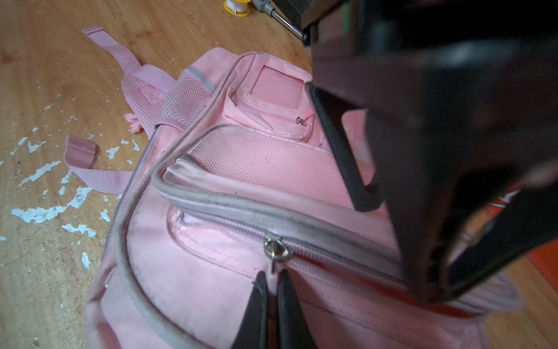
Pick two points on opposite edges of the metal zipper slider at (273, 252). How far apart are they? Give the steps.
Real size ≈ 1.1 cm
Endpoints: (266, 255), (287, 248)
Apparent size = √((287 − 266)² + (255 − 248)²) = 22 px
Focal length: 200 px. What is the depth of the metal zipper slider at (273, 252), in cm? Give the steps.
Depth = focal length × real size / apparent size = 200 × 1.1 / 22 = 10.0 cm
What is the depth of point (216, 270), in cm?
10.3
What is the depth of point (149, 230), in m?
0.121
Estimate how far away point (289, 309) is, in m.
0.068
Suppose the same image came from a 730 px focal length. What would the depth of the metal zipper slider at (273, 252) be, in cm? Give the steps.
Depth = focal length × real size / apparent size = 730 × 1.1 / 22 = 36.5 cm
